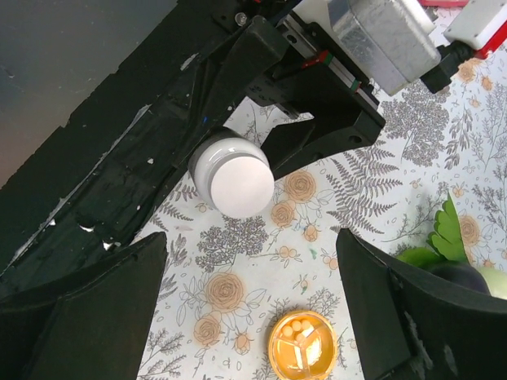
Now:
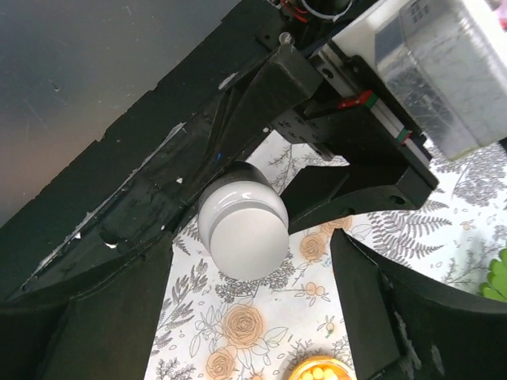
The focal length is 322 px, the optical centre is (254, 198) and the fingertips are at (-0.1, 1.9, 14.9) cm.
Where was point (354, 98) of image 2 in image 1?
[315, 58]
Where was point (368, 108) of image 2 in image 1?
[327, 65]
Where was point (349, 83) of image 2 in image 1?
[309, 46]
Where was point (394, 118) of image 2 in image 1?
[347, 72]
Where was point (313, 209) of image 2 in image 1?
[289, 157]
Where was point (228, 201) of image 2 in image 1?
[218, 156]
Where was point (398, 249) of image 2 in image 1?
[358, 209]
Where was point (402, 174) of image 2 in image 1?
[357, 117]
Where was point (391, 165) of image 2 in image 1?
[348, 112]
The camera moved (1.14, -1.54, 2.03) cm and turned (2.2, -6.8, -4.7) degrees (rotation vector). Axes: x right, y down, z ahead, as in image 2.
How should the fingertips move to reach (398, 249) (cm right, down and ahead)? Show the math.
In image 1: (358, 209)
Lens distortion: small
With the camera's turn undone = (358, 209) rotated by (-2.2, 6.8, 4.7) degrees = (401, 233)
Shift in y = 233 − 249 = -16 px
Pixels from centre = 233 − 198 = 35 px
Depth = (focal length × move down − pixels from centre × move ahead) / shift = (322 × (-1.54) − 35 × 2.03) / (-16) = (-495.88 − 71.05) / (-16) = -566.93 / (-16) = 35.4 cm
Right of the camera = (x − centre x) × depth / focal length = (398 − 254) × 35.4 / 322 = 15.8 cm
Down from the camera = (y − centre y) × depth / focal length = (249 − 198) × 35.4 / 322 = 5.6 cm
From the fingertips = (right, down, depth) − fingertips = (15.8, 5.6, 35.4) − (-0.1, 1.9, 14.9) = (15.9, 3.7, 20.5) cm
If I closed now, would that point be between the fingertips? no
